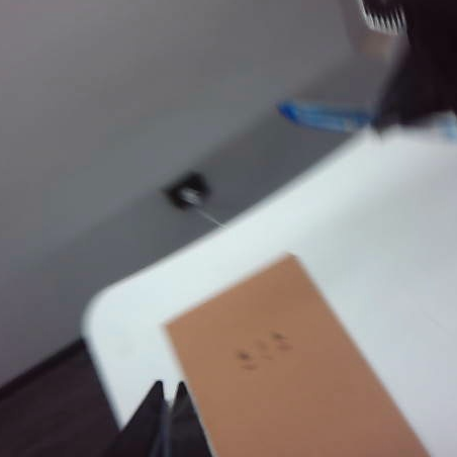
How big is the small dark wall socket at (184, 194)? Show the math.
Real span ≈ 9.1 cm
Edge pixels: (172, 203), (206, 182)
Span in the image = √((206 − 172)² + (203 − 182)²) = 40 px
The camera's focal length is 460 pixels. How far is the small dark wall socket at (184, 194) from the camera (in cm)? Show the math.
Distance from the camera = focal length × real span / span in the image = 460 × 9.1 / 40 = 104.7 cm
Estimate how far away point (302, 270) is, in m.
0.529
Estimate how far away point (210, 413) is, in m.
0.480
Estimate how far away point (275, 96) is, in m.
0.971
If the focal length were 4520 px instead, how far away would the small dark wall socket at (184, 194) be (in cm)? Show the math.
Distance from the camera = focal length × real span / span in the image = 4520 × 9.1 / 40 = 1028.3 cm
